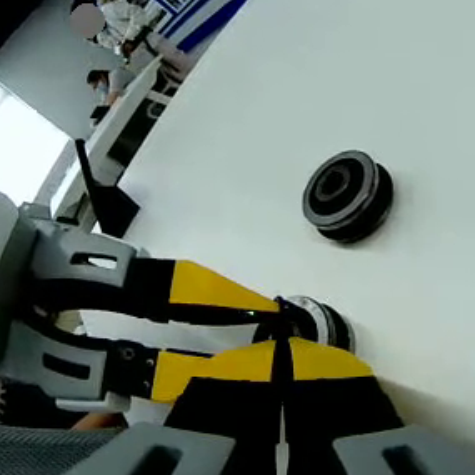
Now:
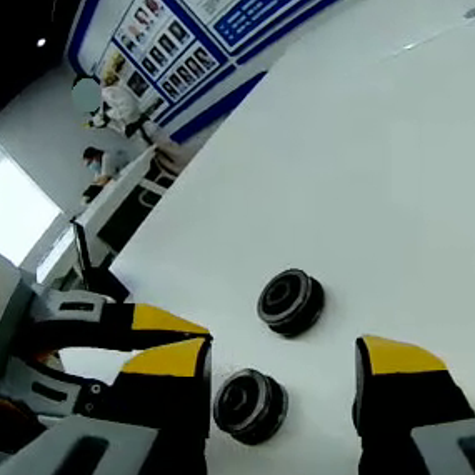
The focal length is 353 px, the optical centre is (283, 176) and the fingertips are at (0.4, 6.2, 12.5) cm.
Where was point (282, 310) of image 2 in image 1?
[340, 208]
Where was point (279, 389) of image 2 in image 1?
[342, 322]
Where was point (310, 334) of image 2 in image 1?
[380, 237]
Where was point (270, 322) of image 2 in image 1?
[323, 225]
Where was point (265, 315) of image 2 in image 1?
[316, 216]
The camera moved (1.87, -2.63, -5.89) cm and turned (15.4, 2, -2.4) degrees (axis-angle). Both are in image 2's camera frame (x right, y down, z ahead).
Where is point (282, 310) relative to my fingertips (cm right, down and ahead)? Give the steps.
Match in image 1: (340, 208)
Lens distortion: small
Without the rotation = (340, 208) rotated by (-15.4, -2, 2.4) degrees = (327, 310)
Shift in x = 327 − 282 = 45 px
Pixels from centre = 327 − 283 = 44 px
Depth = (focal length × move right − pixels from centre × move ahead) / shift = (353 × 1.87 − 44 × (-5.89)) / 45 = (660.11 − (-259.16)) / 45 = 919.27 / 45 = 20.4 cm
Right of the camera ≈ 0.0 cm
Down from the camera ≈ 8.2 cm
Offset = (right, down, depth) − fingertips = (0.0, 8.2, 20.4) − (0.4, 6.2, 12.5) = (-0.4, 2.0, 7.9) cm
Between the fingers? no
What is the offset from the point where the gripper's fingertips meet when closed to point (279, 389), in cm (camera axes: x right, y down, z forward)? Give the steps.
Match in image 1: (342, 322)
Lens distortion: too large to triangulate
Depth by eye ≈ 16.8 cm
Right of the camera ≈ -0.2 cm
Down from the camera ≈ 11.6 cm
Offset = (right, down, depth) − fingertips = (-0.2, 11.6, 16.8) − (0.4, 6.2, 12.5) = (-0.6, 5.4, 4.3) cm
Between the fingers? no
